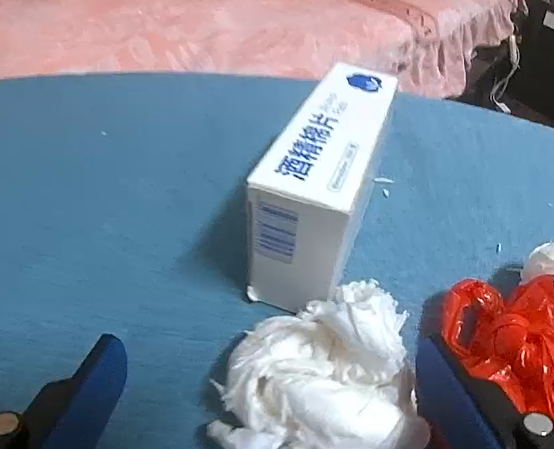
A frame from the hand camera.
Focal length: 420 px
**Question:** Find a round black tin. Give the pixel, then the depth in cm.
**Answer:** I don't see a round black tin.

**Question:** From this vantage point, how far off is the spot at pixel (x=440, y=359), in cm? Answer in a sentence.
**Answer:** The spot at pixel (x=440, y=359) appears at a camera distance of 9.4 centimeters.

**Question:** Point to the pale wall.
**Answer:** I can't see the pale wall here.

**Question:** Locate a crumpled white tissue and estimate the distance from the camera (cm).
**Answer:** (x=324, y=385), 10.2 centimeters

**Question:** For this image, determine the depth of the blue table near (x=32, y=222). Report lengths in cm. Answer in a sentence.
**Answer:** The distance between the lens and the blue table near (x=32, y=222) is 17.7 centimeters.

**Question:** More than 6.2 centimeters between the camera and the spot at pixel (x=531, y=257)? True or false?
**Answer:** true

**Question:** Which has the lower depth value, the spot at pixel (x=502, y=415) or the white box? Answer in a sentence.
**Answer:** Of the two, the spot at pixel (x=502, y=415) and the white box, the one nearest the camera is the spot at pixel (x=502, y=415).

**Question:** Can the camera see the red plastic bag right now? True or false?
**Answer:** true

